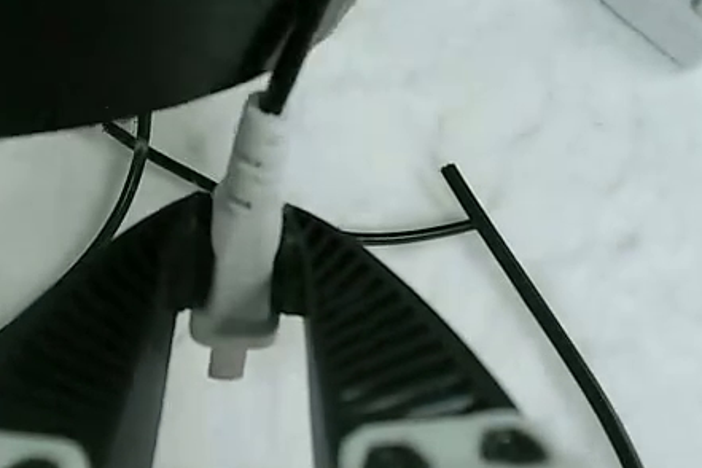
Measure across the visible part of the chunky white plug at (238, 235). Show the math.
Actual size ≈ 1.2 cm
Opposite edges: (212, 231), (280, 244)
Size in the image = √((280 - 212)² + (244 - 231)²) = 69 px
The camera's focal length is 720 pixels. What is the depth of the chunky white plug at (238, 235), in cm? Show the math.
Distance from the camera = focal length × actual size / size in the image = 720 × 1.2 / 69 = 12.5 cm
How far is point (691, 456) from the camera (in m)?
0.195
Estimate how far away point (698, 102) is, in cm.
23.4
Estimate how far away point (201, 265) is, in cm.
12.7
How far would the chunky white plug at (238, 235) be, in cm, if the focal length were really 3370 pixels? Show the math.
Distance from the camera = focal length × actual size / size in the image = 3370 × 1.2 / 69 = 58.6 cm
